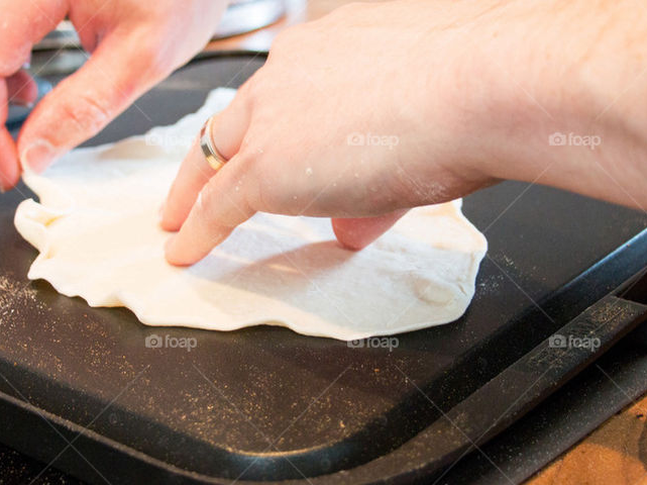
Can u tell how long the tortilla dough at 248,262 is
A: 31.4 cm B: 18.5 cm
Answer:
B: 18.5 cm
How far is the tortilla dough at 248,262 from where the picture was taken?
A: 77.2 cm B: 55.0 cm C: 108.4 cm D: 152.1 cm
Answer:
B: 55.0 cm
